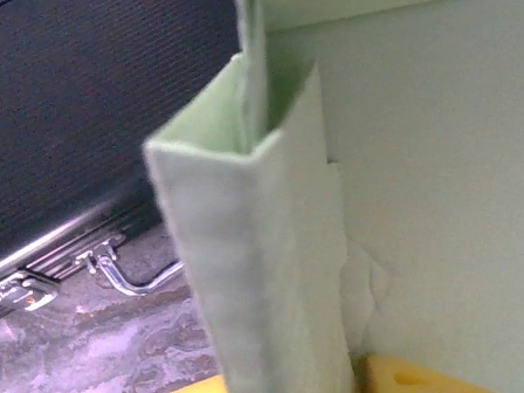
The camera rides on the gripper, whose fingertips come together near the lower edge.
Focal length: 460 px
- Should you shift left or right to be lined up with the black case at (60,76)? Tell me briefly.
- Left.
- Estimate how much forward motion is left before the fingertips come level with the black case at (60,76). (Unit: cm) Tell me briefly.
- Looks like 23.4 centimeters.
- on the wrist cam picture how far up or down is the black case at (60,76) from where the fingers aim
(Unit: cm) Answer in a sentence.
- Offset is 2.2 centimeters up.
